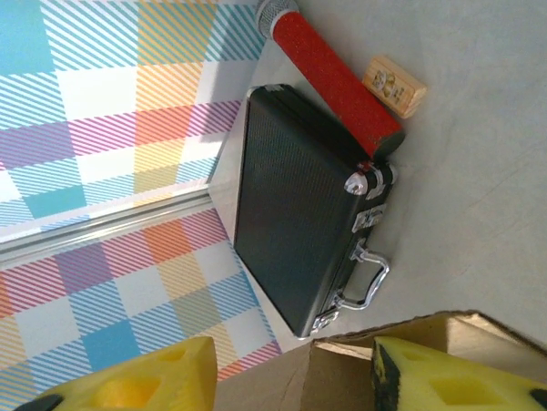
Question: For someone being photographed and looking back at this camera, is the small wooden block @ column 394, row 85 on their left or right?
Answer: Left.

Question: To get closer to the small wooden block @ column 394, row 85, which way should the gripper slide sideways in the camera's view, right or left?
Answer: Right.

